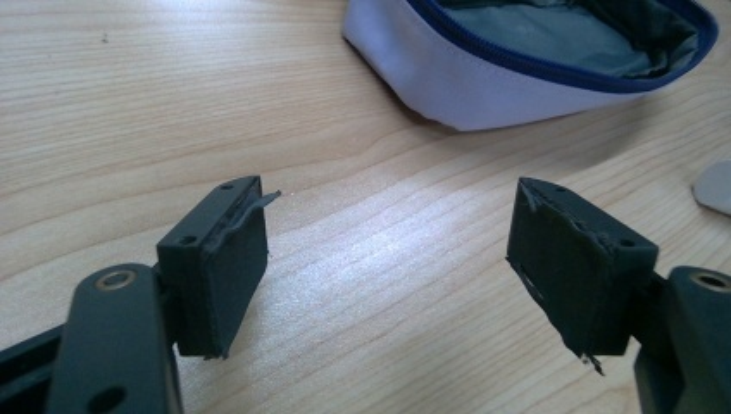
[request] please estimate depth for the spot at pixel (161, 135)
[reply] 136 mm
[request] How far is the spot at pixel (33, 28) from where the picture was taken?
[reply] 147 mm
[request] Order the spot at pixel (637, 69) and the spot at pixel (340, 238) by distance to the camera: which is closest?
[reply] the spot at pixel (340, 238)
